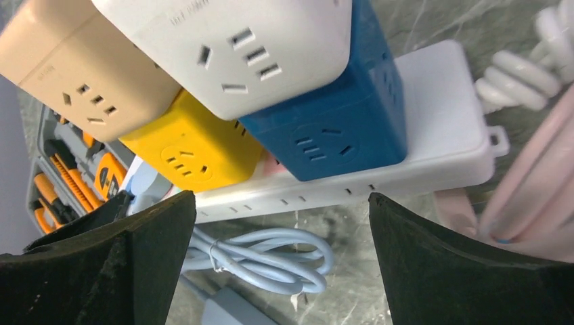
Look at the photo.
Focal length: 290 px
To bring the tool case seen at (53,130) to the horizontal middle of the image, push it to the right.
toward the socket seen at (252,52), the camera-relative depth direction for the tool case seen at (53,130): closer
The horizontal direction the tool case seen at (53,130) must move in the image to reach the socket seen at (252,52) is right.
